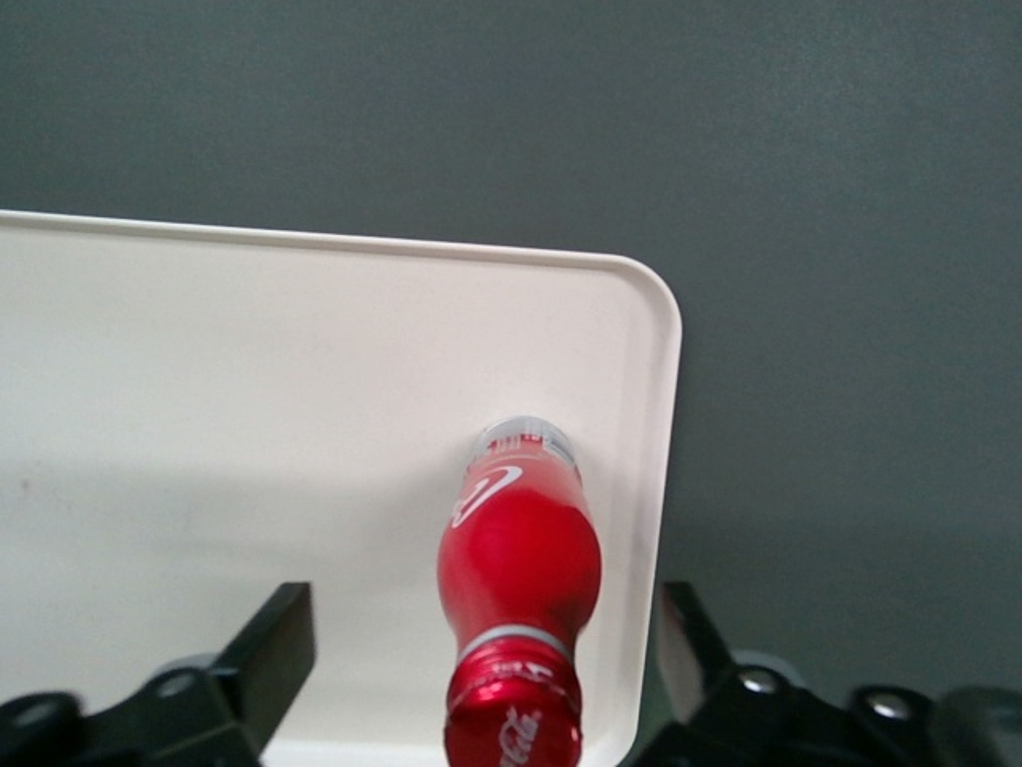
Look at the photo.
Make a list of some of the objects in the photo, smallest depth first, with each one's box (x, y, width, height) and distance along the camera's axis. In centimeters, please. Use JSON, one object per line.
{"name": "red Coca-Cola bottle", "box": [438, 417, 162, 350], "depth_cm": 15.8}
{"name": "white plastic tray", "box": [0, 211, 680, 556], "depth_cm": 29.2}

